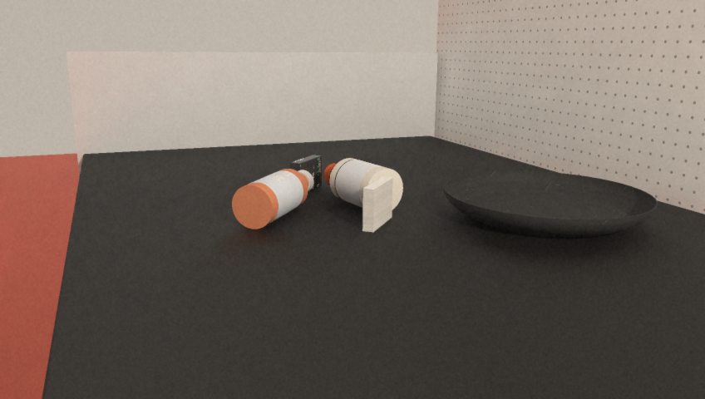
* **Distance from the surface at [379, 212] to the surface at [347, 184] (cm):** 8.7 centimeters
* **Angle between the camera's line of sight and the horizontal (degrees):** 14 deg
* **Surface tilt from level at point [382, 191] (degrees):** 90 deg
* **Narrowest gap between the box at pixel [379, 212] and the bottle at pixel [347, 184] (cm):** 0.9 centimeters
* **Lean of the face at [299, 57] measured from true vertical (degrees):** 0 deg
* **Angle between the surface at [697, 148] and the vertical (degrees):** 0 deg
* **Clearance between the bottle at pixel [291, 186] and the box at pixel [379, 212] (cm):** 9.2 centimeters
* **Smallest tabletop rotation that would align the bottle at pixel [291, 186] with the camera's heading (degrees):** 19 deg
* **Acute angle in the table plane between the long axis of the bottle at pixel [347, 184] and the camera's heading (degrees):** 34 deg
